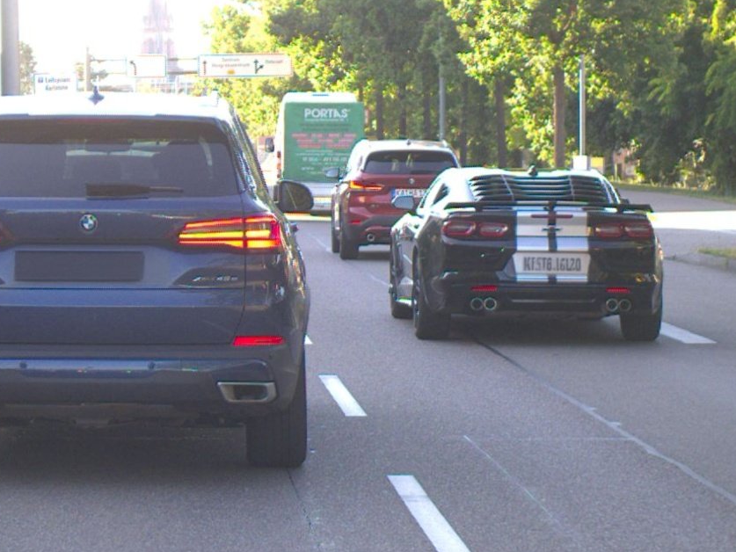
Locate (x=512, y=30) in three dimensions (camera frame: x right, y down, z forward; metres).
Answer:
(3.47, -5.88, 72.68)

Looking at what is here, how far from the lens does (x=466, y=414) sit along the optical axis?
17357 mm

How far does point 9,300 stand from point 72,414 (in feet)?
1.79

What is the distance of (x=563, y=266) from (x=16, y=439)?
9.36m

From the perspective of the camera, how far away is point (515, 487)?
45.1 feet

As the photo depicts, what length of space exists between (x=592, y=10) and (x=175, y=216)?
52.3 metres

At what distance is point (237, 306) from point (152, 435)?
0.75 m

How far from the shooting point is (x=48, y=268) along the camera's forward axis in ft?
41.0

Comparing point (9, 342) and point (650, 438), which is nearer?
point (9, 342)

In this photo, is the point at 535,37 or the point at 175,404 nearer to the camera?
the point at 175,404

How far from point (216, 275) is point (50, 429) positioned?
3.18 feet

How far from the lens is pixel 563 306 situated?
2215 cm

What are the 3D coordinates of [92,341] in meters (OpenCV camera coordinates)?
(-1.15, 0.27, 12.63)

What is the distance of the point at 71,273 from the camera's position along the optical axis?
1268 centimetres

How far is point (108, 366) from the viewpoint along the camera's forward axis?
12.7 m

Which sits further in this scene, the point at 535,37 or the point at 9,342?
the point at 535,37

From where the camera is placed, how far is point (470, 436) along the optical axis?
1599cm

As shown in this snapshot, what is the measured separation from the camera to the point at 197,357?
12.7 m

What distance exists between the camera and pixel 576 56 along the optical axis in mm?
64250

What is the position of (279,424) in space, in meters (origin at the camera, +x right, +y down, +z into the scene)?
(-0.38, 0.63, 12.87)

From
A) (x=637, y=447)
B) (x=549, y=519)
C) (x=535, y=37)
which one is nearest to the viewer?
(x=549, y=519)

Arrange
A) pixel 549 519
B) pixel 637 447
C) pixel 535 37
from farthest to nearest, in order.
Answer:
1. pixel 535 37
2. pixel 637 447
3. pixel 549 519

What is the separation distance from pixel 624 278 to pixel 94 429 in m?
9.61
